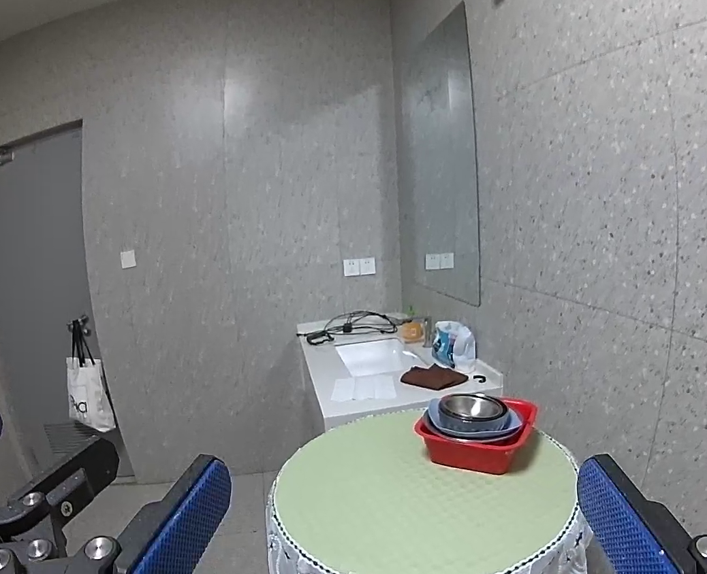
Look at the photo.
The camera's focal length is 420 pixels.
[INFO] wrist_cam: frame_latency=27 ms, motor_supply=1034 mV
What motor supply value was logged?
1034 mV
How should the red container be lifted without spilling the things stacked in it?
Keep it level and lift slowly
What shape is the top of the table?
The tabletop is round.
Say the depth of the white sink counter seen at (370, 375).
5.0 ft.
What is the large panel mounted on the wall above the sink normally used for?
Seeing your reflection
